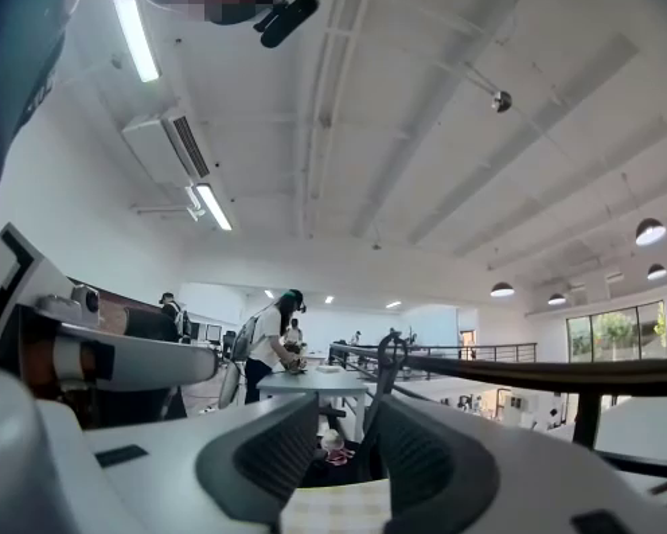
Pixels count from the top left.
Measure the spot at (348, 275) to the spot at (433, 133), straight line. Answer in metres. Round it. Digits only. 3.31
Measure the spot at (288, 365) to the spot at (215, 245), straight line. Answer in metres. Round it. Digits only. 3.90
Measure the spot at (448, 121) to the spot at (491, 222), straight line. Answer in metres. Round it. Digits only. 2.79
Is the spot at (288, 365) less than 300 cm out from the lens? Yes
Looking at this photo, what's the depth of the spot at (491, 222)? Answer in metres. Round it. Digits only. 3.86
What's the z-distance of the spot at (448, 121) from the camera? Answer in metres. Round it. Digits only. 2.21
